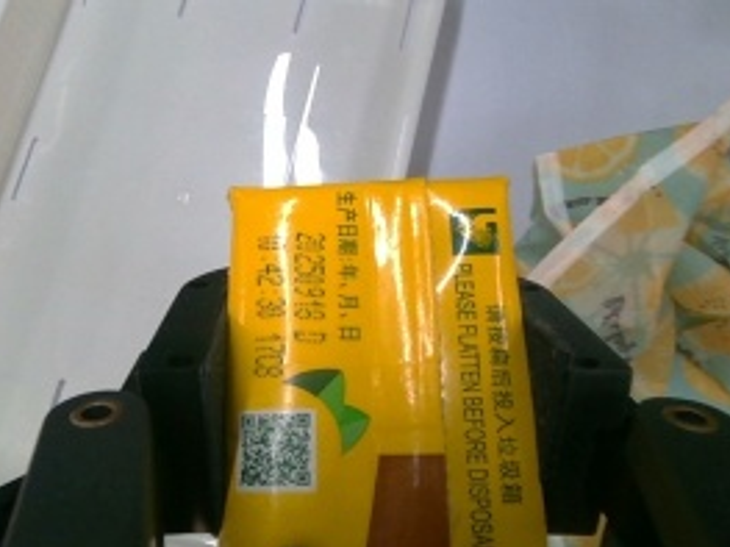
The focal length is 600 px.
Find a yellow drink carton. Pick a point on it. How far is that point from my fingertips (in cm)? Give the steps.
Where the fingertips would meet: at (345, 307), depth ≈ 10.8 cm
Yellow drink carton: at (376, 417), depth ≈ 8.7 cm
Forward = object depth - fingertip depth = 8.7 - 10.8 = -2.1 cm
Right of the fingertips ≈ 0.3 cm
Down from the fingertips ≈ 1.7 cm
Total distance = sqrt(forward^2 + right^2 + down^2) = sqrt((-2.1)^2 + 0.3^2 + 1.7^2) = 2.7 cm
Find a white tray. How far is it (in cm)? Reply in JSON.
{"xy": [76, 209], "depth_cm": 29.6}
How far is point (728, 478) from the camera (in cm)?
6.5
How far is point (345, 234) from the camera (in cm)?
9.6
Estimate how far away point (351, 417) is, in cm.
8.7
